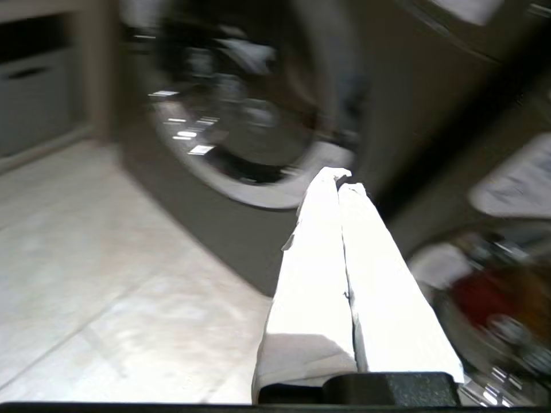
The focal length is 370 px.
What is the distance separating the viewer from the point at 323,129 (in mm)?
654

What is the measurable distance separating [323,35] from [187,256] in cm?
80.8

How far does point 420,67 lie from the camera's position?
1.613 ft

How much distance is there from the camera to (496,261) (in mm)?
580

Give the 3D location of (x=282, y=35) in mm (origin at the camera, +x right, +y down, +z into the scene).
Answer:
(12, -273, 605)

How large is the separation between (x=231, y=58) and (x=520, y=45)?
46.4 cm

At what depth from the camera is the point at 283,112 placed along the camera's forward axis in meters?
0.691

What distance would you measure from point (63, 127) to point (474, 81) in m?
1.061

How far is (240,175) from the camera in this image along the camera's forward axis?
0.872 meters

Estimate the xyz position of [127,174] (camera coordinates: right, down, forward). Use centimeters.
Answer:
(-45.8, -9.9, 120.2)

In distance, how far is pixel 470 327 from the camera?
69.9 centimetres

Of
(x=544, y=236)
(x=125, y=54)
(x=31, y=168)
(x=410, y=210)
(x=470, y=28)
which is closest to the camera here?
(x=470, y=28)

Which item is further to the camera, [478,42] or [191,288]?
[191,288]

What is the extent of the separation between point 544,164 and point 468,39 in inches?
7.30

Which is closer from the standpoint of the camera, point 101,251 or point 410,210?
point 410,210

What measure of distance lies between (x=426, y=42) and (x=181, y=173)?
0.692 meters

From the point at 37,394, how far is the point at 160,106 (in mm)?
699

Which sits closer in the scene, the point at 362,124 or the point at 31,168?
the point at 362,124

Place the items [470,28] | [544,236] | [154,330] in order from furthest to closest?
[154,330]
[544,236]
[470,28]

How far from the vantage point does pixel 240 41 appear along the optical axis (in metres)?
0.656

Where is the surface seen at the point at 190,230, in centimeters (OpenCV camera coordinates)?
(-25.3, 7.3, 115.3)

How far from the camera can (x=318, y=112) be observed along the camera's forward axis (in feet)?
2.107

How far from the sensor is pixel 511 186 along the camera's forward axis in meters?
0.497
